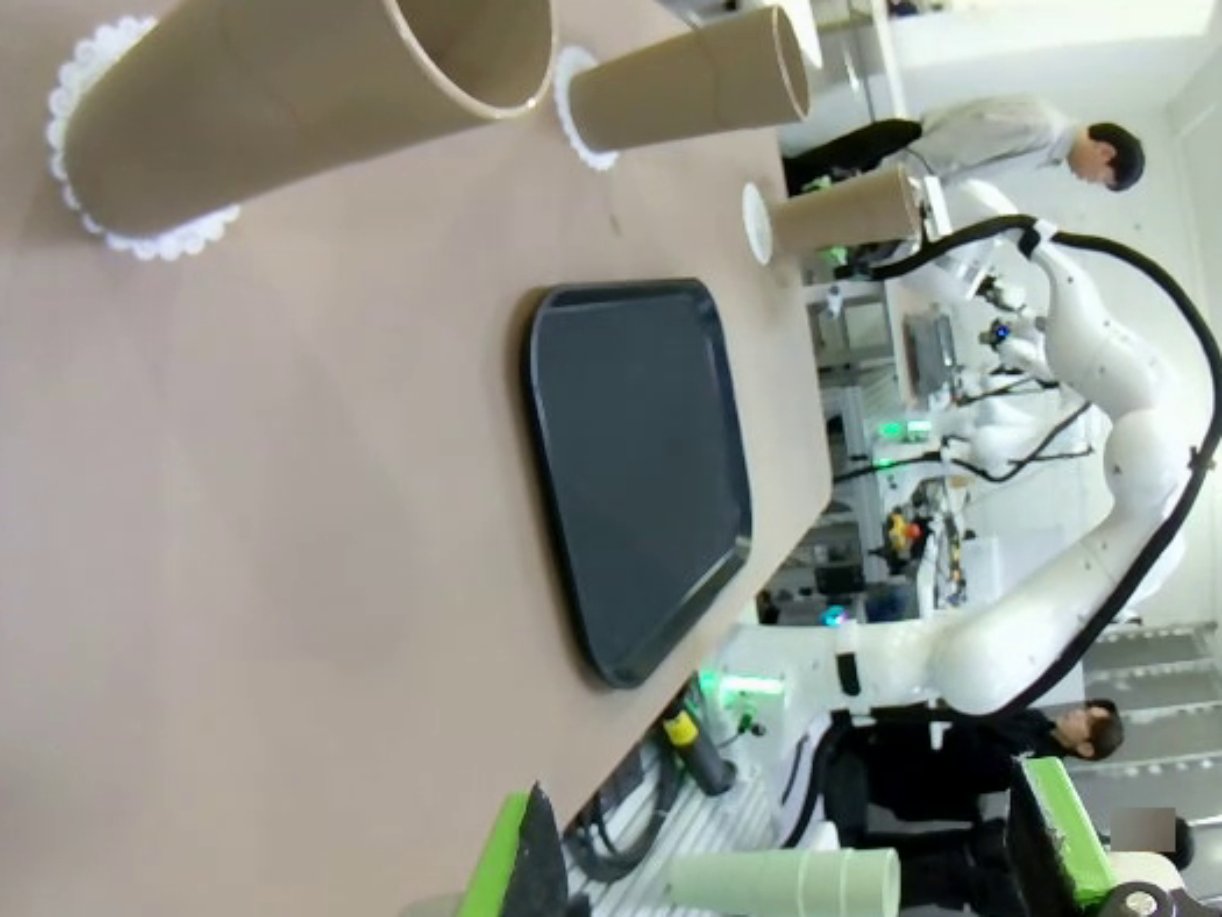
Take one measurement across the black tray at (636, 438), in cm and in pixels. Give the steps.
True size ≈ 26.2 cm
Opposite edges: (610, 285), (674, 640)
Apparent size = √((674 − 610)² + (640 − 285)²) = 361 px
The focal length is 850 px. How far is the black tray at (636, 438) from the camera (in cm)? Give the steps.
Distance from the camera = focal length × true size ÷ apparent size = 850 × 26.2 ÷ 361 = 61.7 cm
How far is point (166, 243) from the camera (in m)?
0.252
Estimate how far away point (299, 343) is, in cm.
31.8
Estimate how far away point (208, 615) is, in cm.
26.4
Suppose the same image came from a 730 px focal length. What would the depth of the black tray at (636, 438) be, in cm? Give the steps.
Distance from the camera = focal length × true size ÷ apparent size = 730 × 26.2 ÷ 361 = 53.0 cm
